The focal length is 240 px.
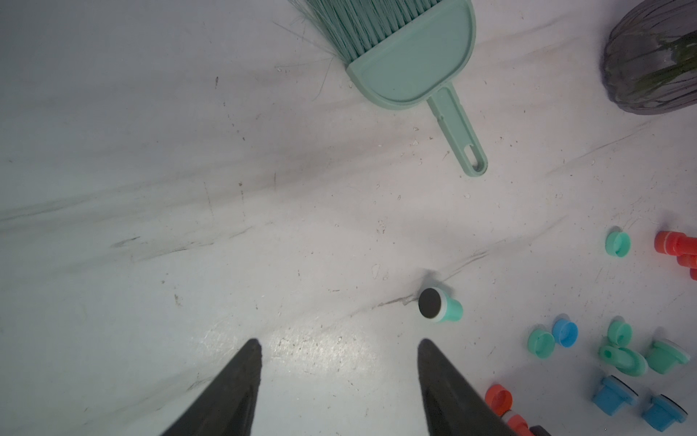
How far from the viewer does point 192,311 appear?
0.578ft

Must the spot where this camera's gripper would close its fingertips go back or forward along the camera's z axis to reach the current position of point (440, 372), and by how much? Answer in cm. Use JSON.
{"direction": "back", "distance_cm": 1.9}

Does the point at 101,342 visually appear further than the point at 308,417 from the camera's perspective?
No

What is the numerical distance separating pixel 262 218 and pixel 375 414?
0.189 metres

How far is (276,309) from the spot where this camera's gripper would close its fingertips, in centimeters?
11.0

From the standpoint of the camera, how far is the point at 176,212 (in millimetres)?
169

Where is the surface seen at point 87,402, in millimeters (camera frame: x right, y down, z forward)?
(-172, 119, 165)

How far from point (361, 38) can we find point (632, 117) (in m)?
0.319

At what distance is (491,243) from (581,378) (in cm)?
20.1

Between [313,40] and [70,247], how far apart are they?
0.688ft

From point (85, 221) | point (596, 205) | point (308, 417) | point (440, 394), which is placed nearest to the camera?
point (440, 394)

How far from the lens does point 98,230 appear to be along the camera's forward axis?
159 millimetres

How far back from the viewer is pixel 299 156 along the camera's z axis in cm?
18.6

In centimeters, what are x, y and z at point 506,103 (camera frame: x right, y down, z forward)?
(15.3, -9.7, 22.8)

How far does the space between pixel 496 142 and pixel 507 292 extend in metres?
0.139

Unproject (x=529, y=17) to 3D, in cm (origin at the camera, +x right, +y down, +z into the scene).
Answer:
(17.4, -17.2, 22.8)

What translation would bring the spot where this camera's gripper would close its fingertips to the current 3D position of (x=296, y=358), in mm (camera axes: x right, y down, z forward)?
(-38, 58, 102)

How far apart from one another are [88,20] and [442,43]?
24.5 centimetres

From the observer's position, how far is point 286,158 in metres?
0.184

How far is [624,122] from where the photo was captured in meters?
0.268

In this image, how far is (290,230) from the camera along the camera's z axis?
7.43 inches

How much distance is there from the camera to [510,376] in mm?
253

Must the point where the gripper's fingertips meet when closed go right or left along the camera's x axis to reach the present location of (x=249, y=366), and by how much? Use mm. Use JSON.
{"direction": "left", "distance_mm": 32}

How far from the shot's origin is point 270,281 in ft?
0.616

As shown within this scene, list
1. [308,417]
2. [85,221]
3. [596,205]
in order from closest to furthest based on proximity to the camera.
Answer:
1. [85,221]
2. [308,417]
3. [596,205]

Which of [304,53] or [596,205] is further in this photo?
[596,205]
